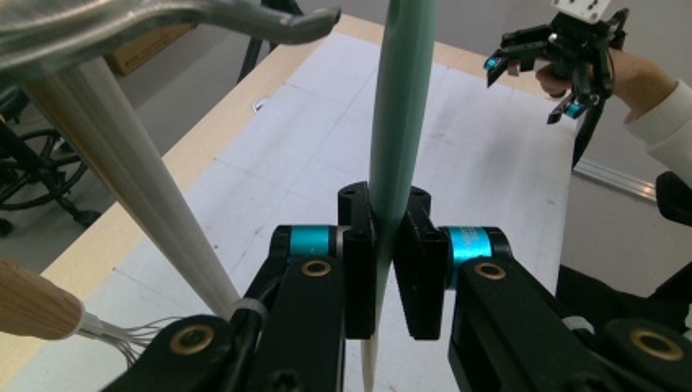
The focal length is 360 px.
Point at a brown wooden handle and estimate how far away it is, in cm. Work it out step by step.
Location: (41, 311)
Edge pixels: (33, 335), (42, 277)
Size in pixels = sqrt((42 - 33)^2 + (335 - 277)^2) = 59 px
Actual size: about 2.0 cm
Depth = focal length * actual size / size in pixels = 360 * 2.0 / 59 = 12.2 cm
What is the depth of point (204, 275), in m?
0.179
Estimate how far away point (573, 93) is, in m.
0.419
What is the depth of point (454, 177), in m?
0.536
